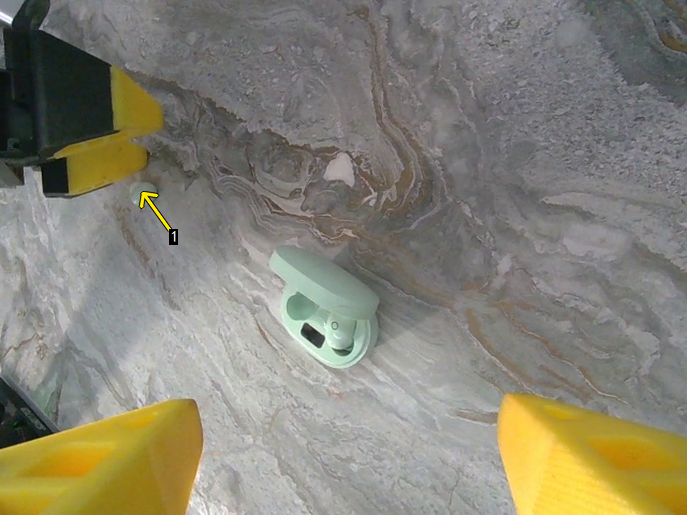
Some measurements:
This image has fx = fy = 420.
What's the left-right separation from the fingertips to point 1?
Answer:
Left 156 millimeters.
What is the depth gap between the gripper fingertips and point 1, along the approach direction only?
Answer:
245 millimeters.
